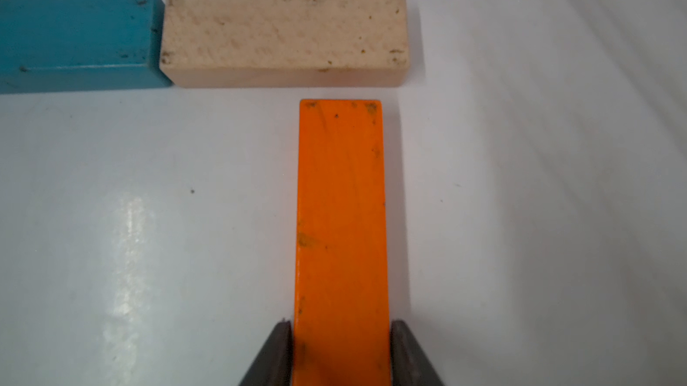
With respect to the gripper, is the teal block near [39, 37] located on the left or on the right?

The teal block near [39, 37]? left.

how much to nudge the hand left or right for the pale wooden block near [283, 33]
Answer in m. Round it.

Around 0.02 m to the left.

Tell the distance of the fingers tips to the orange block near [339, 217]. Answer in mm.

I estimate 38 mm.

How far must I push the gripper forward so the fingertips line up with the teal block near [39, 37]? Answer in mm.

Roughly 47 mm.

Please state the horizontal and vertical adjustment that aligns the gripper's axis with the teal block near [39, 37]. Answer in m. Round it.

It's 0.11 m to the left and 0.08 m up.

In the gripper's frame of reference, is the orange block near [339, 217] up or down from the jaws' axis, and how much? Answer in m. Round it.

It's 0.04 m up.

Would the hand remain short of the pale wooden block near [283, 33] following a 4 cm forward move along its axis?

Yep.

